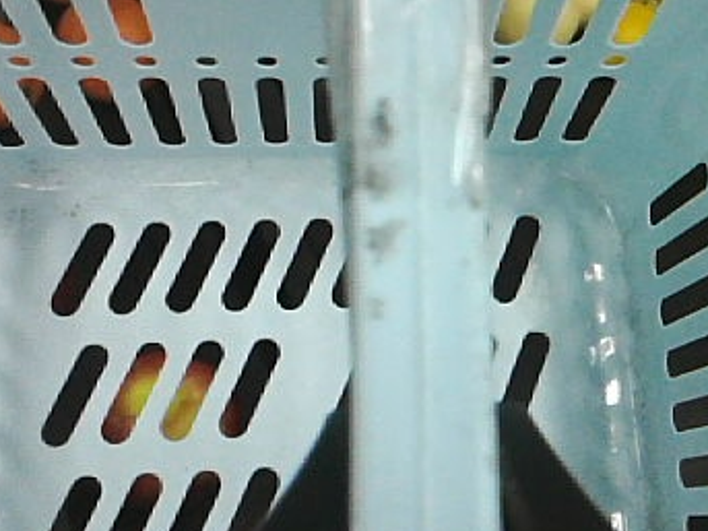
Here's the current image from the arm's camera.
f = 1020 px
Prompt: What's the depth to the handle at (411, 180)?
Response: 9 centimetres.

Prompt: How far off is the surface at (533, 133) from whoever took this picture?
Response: 34 centimetres.

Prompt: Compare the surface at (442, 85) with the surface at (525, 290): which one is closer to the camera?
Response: The surface at (442, 85).

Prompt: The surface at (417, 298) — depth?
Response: 9 centimetres.

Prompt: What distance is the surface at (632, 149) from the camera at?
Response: 31 centimetres.

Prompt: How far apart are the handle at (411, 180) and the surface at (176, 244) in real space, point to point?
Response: 27 centimetres.

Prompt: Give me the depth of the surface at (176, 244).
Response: 35 centimetres.

